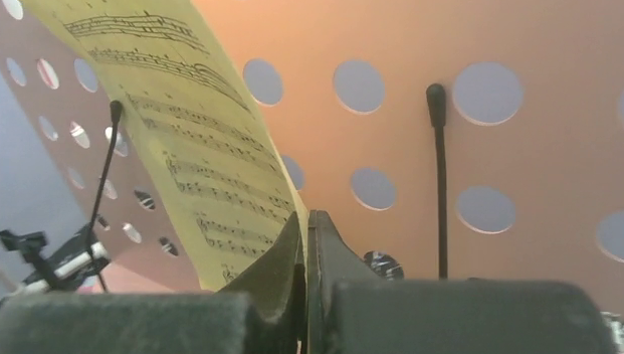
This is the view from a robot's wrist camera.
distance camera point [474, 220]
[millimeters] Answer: 154 millimeters.
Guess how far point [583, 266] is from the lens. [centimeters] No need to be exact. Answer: 14 centimeters.
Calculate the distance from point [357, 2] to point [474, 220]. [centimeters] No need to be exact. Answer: 8 centimeters.
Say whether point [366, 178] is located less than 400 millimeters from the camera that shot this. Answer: Yes.
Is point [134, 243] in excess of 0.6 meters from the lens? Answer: No.
